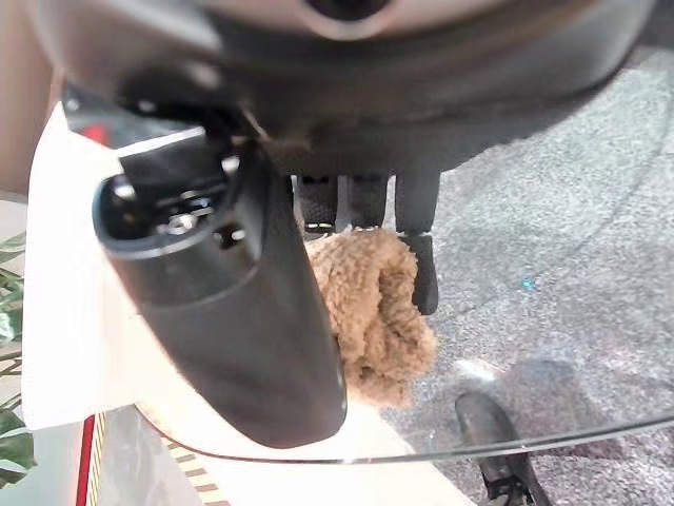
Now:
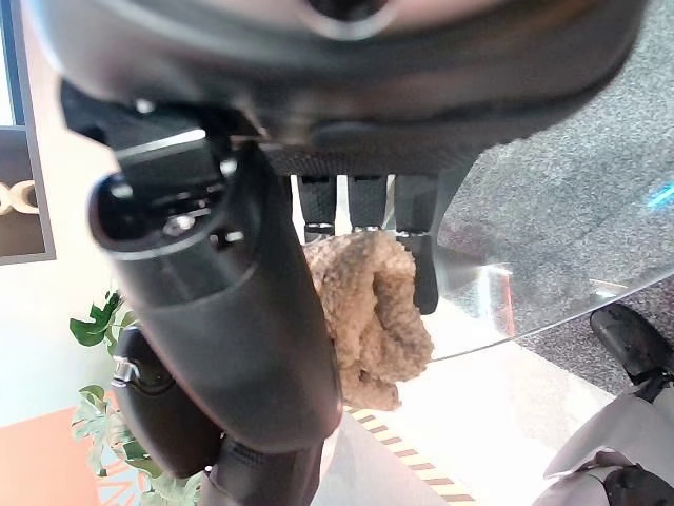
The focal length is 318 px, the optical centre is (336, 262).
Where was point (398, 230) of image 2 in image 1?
moved
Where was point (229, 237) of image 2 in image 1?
moved
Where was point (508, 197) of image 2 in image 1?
hidden
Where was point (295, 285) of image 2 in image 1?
on the gripper
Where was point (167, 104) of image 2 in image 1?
on the gripper
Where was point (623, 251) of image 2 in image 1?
[501, 338]
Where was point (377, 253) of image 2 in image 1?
moved
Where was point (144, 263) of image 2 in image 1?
on the gripper
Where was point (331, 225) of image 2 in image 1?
moved
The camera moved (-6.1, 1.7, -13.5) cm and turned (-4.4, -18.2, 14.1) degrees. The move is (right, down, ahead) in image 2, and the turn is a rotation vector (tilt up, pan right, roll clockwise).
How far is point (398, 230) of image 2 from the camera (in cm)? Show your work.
In image 1: it moved, so can't triangulate
Depth by eye ≈ 12.0 cm
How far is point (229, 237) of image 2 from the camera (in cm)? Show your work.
In image 1: it moved, so can't triangulate
Depth by eye ≈ 6.5 cm
